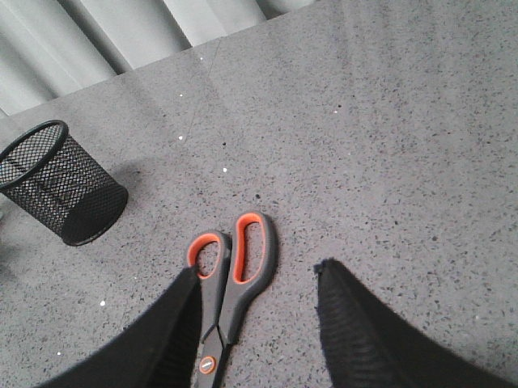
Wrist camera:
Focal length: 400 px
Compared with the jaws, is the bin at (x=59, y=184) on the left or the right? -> left
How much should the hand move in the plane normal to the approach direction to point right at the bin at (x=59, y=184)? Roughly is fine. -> left by 0.18 meters, then down by 0.06 meters
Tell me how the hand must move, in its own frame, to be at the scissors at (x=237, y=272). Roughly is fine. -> left by 0.02 meters, then down by 0.09 meters, then forward by 0.15 meters
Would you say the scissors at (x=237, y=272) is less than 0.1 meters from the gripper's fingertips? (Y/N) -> N
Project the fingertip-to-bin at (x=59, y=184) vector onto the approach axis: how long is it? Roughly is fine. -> 0.24 meters
